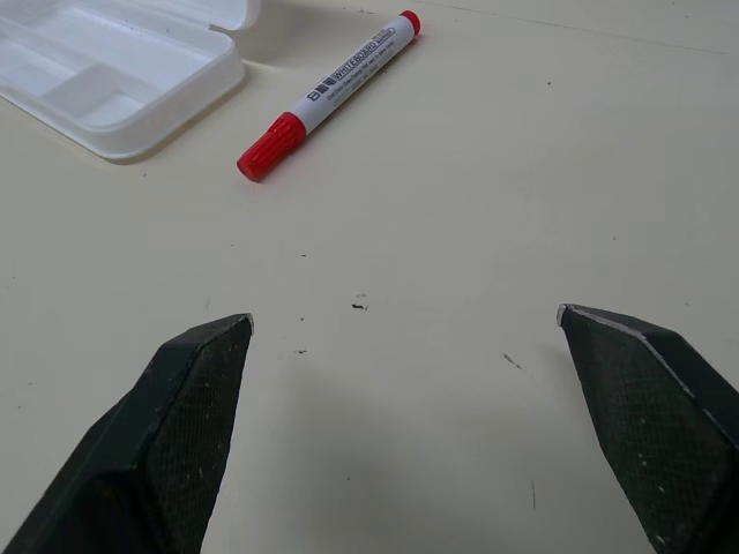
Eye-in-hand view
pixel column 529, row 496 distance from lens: 10 centimetres
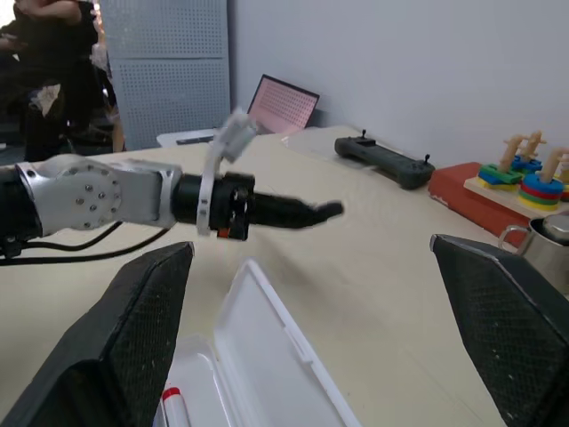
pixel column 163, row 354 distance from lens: 8 centimetres
